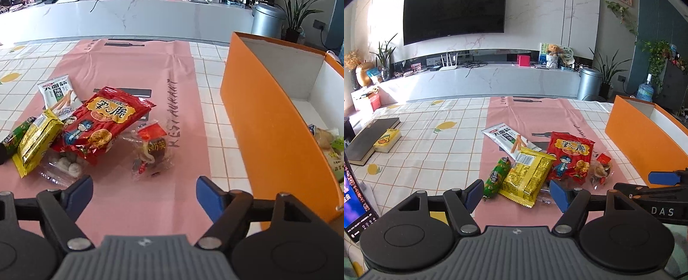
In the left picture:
Operator: delta depth the orange box seen at (x=267, y=117) vs pixel (x=193, y=258)?
Robot: 16.8cm.
Operator: Find the depth of pixel (x=131, y=115).
Robot: 25.2cm.
Operator: Compare the depth of pixel (x=181, y=3) and pixel (x=332, y=74). Which is farther?
Robot: Pixel (x=181, y=3).
